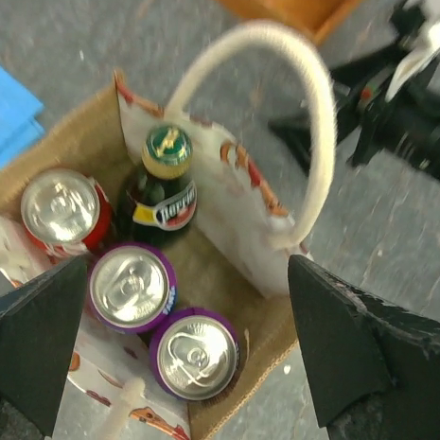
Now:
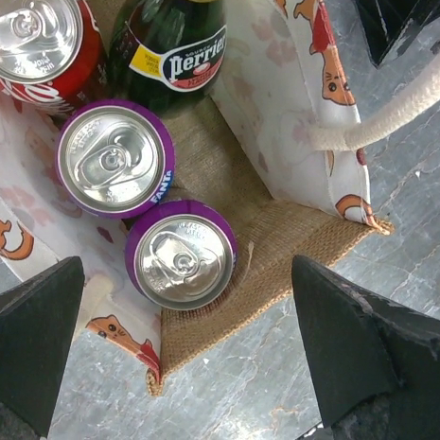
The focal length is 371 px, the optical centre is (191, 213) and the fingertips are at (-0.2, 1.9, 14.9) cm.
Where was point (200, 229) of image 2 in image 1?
[204, 326]
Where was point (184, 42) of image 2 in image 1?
[166, 197]
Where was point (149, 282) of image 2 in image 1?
[173, 380]
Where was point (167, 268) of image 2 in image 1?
[184, 364]
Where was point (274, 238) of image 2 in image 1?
[266, 325]
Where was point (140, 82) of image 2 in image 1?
[141, 229]
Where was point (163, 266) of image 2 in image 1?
[181, 363]
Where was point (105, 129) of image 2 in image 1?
[121, 264]
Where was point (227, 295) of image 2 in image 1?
[237, 379]
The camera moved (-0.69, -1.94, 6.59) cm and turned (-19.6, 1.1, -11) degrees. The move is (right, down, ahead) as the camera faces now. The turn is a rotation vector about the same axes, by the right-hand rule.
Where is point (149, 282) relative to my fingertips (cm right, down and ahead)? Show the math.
In image 1: (173, 380)
Lens distortion: small
Without the rotation = (173, 380) rotated by (19.6, -1.1, 11) degrees = (150, 237)
Parallax in y = 237 - 282 = -45 px
Pixels from centre = 237 - 213 = 24 px
Depth = (focal length * move down - pixels from centre * move ahead) / parallax = (371 * (-1.94) - 24 * 6.59) / (-45) = (-719.74 - 158.16) / (-45) = -877.9 / (-45) = 19.5 cm
Right of the camera = (x - centre x) * depth / focal length = (149 - 191) * 19.5 / 371 = -2.2 cm
Down from the camera = (y - centre y) * depth / focal length = (282 - 213) * 19.5 / 371 = 3.6 cm
Offset = (right, down, depth) - fingertips = (-2.2, 3.6, 19.5) - (-0.2, 1.9, 14.9) = (-2.0, 1.7, 4.6) cm
Is that point where the fingertips would close? no
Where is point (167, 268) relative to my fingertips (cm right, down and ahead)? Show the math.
In image 1: (184, 364)
Lens distortion: small
Without the rotation = (184, 364) rotated by (19.6, -1.1, 11) degrees = (163, 226)
Parallax in y = 226 - 268 = -42 px
Pixels from centre = 226 - 213 = 13 px
Depth = (focal length * move down - pixels from centre * move ahead) / parallax = (371 * (-1.94) - 13 * 6.59) / (-42) = (-719.74 - 85.67) / (-42) = -805.41 / (-42) = 19.2 cm
Right of the camera = (x - centre x) * depth / focal length = (167 - 191) * 19.2 / 371 = -1.2 cm
Down from the camera = (y - centre y) * depth / focal length = (268 - 213) * 19.2 / 371 = 2.8 cm
Offset = (right, down, depth) - fingertips = (-1.2, 2.8, 19.2) - (-0.2, 1.9, 14.9) = (-1.0, 0.9, 4.3) cm
Is that point where the fingertips would close? no
